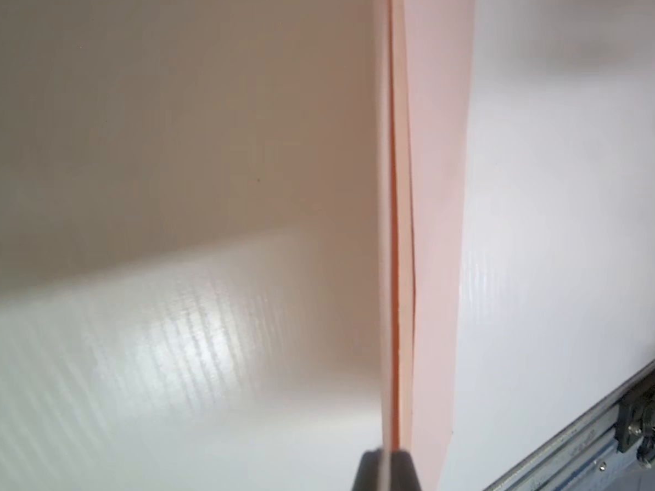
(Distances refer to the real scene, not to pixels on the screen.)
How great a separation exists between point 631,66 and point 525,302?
159 mm

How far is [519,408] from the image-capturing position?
260 millimetres

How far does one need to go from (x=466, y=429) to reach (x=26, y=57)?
0.898 ft

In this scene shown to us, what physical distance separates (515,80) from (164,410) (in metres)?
0.218

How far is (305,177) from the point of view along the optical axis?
0.156 meters

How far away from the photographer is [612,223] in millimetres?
248

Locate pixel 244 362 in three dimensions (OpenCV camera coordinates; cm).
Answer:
(-3.4, 4.8, 16.6)

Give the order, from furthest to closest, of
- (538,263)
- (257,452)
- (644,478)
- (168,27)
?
(644,478) > (538,263) > (257,452) > (168,27)

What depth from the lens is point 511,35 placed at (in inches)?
6.89

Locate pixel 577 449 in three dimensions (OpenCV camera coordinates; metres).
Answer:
(0.239, 0.183, 0.311)

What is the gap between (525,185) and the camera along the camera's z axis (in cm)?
20.4

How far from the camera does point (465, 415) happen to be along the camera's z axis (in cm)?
23.5

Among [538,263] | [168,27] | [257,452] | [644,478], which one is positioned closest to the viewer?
[168,27]

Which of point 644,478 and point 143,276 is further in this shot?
point 644,478

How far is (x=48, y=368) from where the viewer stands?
139 millimetres

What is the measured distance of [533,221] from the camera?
21.4cm

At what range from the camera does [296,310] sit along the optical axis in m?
0.169

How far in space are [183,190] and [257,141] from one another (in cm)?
3.1

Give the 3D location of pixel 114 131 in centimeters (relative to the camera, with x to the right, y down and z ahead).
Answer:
(-6.5, -3.3, 12.9)

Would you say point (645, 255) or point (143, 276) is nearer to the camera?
point (143, 276)

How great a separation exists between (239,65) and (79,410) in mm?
128

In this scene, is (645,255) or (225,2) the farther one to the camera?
(645,255)

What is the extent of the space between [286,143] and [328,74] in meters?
0.030
